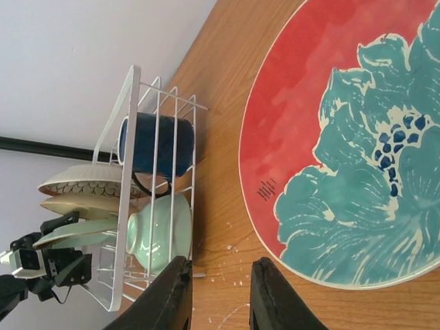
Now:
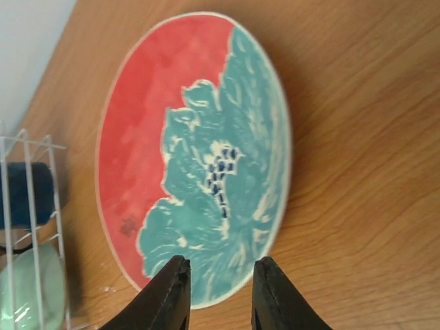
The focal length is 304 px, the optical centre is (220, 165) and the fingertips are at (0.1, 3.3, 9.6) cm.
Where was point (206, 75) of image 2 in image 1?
[398, 28]
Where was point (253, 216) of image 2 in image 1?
out of view
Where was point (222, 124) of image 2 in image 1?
[409, 87]
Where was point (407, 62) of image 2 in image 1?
out of view
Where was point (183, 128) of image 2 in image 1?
[352, 91]
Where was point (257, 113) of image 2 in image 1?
out of view
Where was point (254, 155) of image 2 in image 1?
out of view
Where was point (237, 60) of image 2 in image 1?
out of view
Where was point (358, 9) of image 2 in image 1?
out of view
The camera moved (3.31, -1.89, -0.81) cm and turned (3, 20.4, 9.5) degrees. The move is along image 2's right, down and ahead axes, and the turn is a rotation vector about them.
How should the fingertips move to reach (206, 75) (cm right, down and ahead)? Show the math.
Same point in image 1: (398, 28)
Lens distortion: small
With the camera's turn undone = (398, 28) rotated by (-3, -20.4, -9.5) degrees = (252, 45)
Disparity in x = 252 - 206 = 46 px
Pixels from centre = 252 - 220 = 32 px
Depth = (focal length * move right - pixels from centre * move ahead) / disparity = (304 * 3.31 - 32 * (-0.81)) / 46 = (1006.24 - (-25.92)) / 46 = 1032.16 / 46 = 22.4 cm
Right of the camera = (x - centre x) * depth / focal length = (206 - 220) * 22.4 / 304 = -1.0 cm
Down from the camera = (y - centre y) * depth / focal length = (75 - 165) * 22.4 / 304 = -6.6 cm
Offset = (right, down, depth) - fingertips = (-1.0, -6.6, 22.4) - (0.1, 3.3, 9.6) = (-1.1, -9.9, 12.8) cm
Would closing now pinch that exact spot? no
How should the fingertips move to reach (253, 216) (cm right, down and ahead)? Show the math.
Same point in image 1: out of view, so can't triangulate
Depth ≈ 18.1 cm
Right of the camera = (x - centre x) * depth / focal length = (253 - 220) * 18.1 / 304 = 2.0 cm
Down from the camera = (y - centre y) * depth / focal length = (216 - 165) * 18.1 / 304 = 3.0 cm
Offset = (right, down, depth) - fingertips = (2.0, 3.0, 18.1) - (0.1, 3.3, 9.6) = (1.9, -0.3, 8.5) cm
Would closing now pinch that exact spot? no
